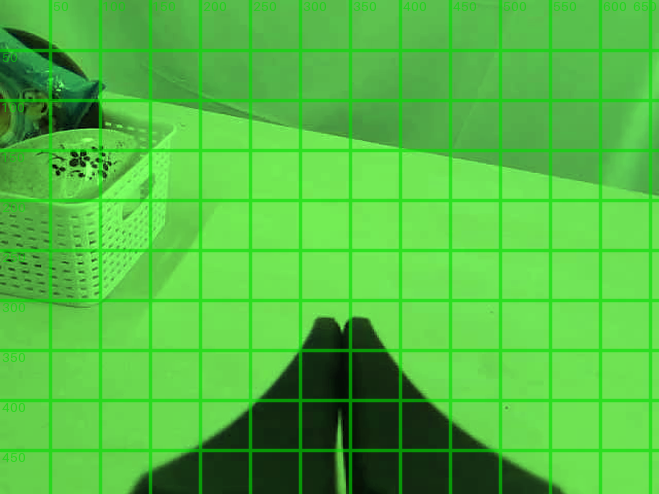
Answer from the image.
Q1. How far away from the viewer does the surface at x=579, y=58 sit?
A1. The distance between the lens and the surface at x=579, y=58 is 31.1 inches.

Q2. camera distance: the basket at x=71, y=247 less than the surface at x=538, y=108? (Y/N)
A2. Y.

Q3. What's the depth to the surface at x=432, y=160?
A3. The surface at x=432, y=160 has a depth from the camera of 25.8 inches.

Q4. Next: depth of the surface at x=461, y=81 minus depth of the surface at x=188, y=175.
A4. The additional distance from the camera to the surface at x=461, y=81, beyond the surface at x=188, y=175, is 12.6 inches.

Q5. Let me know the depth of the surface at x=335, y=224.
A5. Judging by eye, the surface at x=335, y=224 is 19.3 inches from the camera.

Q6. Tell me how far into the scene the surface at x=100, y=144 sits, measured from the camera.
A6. The surface at x=100, y=144 has a depth from the camera of 14.1 inches.

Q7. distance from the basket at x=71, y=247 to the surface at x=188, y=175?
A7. A string stretched from the basket at x=71, y=247 to the surface at x=188, y=175 would measure 8.2 inches.

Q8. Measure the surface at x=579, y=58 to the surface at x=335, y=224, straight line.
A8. The straight-line distance between the surface at x=579, y=58 and the surface at x=335, y=224 is 21.6 inches.

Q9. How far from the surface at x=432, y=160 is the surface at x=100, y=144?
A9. From the surface at x=100, y=144 to the surface at x=432, y=160 it is 16.5 inches.

